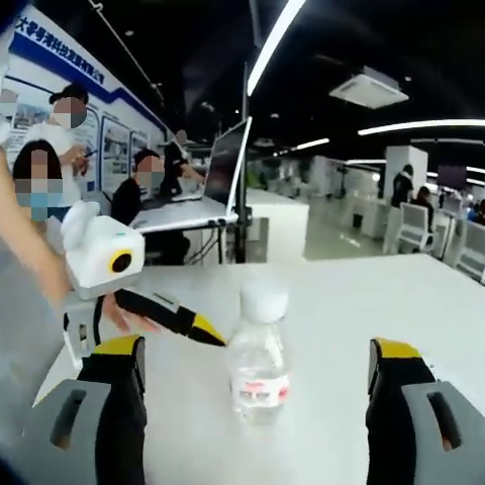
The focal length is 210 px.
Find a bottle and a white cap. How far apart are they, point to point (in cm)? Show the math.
Bottle: at (257, 364), depth ≈ 13.8 cm
White cap: at (264, 298), depth ≈ 12.9 cm
Gap in the image plane ≈ 5.3 cm
Depth gap = 13.8 - 12.9 = 0.9 cm
Straight-line distance = √(gap in the image plane² + depth gap²) = √(5.3² + 0.9²) = 5.4 cm
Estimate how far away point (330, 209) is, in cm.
469.9
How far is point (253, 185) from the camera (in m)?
4.615
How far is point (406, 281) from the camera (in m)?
0.518
